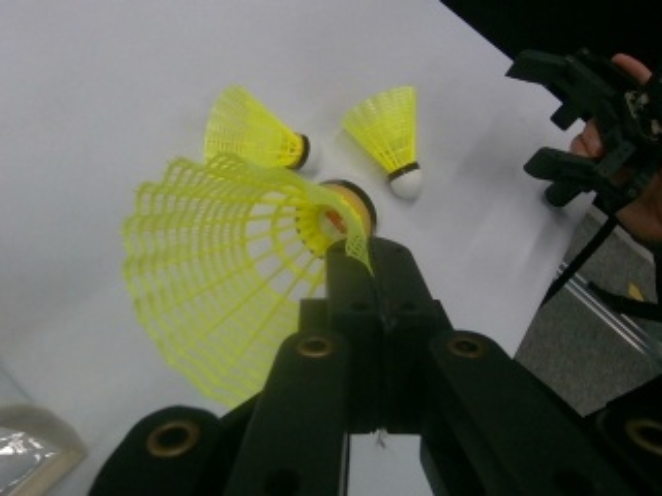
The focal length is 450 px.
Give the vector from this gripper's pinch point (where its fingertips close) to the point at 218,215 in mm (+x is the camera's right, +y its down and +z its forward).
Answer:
(-50, -20, 57)

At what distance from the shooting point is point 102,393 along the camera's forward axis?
0.760 feet

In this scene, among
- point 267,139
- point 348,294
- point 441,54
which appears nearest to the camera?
point 348,294

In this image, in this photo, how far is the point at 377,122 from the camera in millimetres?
343

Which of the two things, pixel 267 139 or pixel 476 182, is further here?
pixel 476 182

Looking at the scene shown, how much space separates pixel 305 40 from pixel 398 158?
0.523ft

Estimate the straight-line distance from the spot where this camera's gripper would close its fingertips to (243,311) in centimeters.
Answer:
8.0

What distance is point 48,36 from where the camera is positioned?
1.037 ft

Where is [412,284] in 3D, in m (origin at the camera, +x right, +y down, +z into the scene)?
(0.017, 0.008, 0.094)

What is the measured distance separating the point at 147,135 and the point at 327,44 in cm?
20.7

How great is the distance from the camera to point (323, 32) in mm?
433

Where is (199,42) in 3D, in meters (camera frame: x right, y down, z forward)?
(-0.109, -0.171, 0.368)

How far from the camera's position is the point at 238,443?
6.4cm

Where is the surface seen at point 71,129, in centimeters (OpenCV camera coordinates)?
(-17.2, -7.9, 29.1)

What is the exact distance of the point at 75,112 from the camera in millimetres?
297

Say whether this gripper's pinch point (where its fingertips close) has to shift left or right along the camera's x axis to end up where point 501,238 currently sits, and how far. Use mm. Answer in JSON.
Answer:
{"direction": "right", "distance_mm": 141}

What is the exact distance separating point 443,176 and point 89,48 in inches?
11.84

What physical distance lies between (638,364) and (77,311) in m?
1.603

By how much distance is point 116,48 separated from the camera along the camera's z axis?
0.334 m

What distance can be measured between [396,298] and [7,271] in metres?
0.244

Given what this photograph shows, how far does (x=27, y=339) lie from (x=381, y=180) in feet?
0.877

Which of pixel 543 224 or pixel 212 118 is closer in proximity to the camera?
pixel 212 118

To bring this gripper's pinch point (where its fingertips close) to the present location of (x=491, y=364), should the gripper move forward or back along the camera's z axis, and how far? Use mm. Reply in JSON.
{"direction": "back", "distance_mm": 46}

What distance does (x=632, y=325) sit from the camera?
1439 mm

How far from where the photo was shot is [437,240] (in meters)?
0.366

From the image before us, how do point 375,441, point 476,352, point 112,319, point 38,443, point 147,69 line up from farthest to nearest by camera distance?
point 147,69 → point 375,441 → point 112,319 → point 38,443 → point 476,352

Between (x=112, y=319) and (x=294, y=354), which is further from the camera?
(x=112, y=319)
